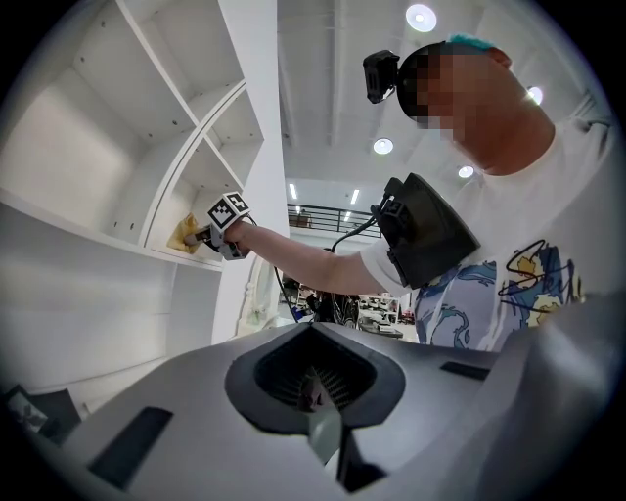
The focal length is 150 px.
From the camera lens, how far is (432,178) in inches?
161.59

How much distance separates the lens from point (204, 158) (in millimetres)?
345

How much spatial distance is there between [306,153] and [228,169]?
16.992 ft

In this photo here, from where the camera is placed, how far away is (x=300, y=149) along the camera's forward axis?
4.477 m

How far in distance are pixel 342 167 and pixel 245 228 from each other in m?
5.342

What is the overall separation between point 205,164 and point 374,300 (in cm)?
475.9

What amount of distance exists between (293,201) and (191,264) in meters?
5.902

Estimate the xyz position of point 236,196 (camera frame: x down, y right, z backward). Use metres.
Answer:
(-0.133, -0.186, -0.326)

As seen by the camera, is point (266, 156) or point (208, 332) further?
point (266, 156)

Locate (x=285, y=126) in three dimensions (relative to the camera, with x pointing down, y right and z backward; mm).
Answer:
(-3867, -850, -3776)

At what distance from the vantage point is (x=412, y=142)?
11.285 ft

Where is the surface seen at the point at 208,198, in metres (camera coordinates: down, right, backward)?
(-0.215, -0.426, -0.517)

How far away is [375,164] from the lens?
4.419 metres

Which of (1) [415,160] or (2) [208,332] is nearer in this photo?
(2) [208,332]

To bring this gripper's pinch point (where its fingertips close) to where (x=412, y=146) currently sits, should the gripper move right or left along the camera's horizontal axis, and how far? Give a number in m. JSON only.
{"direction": "right", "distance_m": 3.125}

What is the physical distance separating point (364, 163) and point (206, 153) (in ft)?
17.569

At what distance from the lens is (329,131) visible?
12.573 ft

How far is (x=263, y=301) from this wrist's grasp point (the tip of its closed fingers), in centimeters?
151.5

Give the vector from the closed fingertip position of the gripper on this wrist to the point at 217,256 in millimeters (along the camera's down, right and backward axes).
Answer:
(-31, -334, -348)

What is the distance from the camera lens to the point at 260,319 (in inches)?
45.12

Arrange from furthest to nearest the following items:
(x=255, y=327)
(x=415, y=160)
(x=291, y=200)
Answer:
(x=291, y=200), (x=415, y=160), (x=255, y=327)

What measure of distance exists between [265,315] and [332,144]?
511.8cm

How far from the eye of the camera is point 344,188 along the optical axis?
5.246 m

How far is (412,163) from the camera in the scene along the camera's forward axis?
13.101 ft

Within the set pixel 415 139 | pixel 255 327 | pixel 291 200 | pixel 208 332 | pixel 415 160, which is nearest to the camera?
pixel 208 332

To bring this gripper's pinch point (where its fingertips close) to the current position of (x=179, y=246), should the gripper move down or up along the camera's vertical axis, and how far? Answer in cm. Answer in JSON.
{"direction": "up", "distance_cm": 6.5}

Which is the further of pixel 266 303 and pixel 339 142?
pixel 339 142
